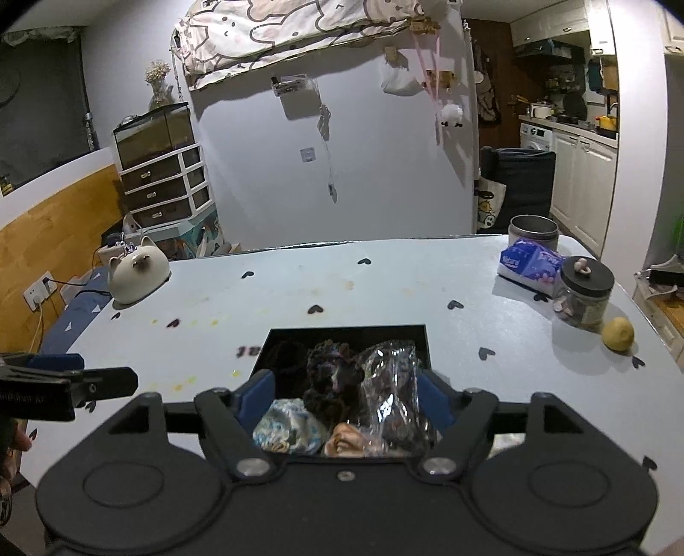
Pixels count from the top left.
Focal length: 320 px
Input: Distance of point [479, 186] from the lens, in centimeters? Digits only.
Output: 122.6
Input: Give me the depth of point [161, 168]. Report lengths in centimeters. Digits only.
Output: 101.8
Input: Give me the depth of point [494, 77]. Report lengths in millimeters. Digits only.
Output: 2369
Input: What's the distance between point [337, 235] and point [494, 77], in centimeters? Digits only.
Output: 263.9
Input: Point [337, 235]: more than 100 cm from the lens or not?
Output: yes
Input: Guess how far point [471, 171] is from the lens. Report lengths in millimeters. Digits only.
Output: 1150
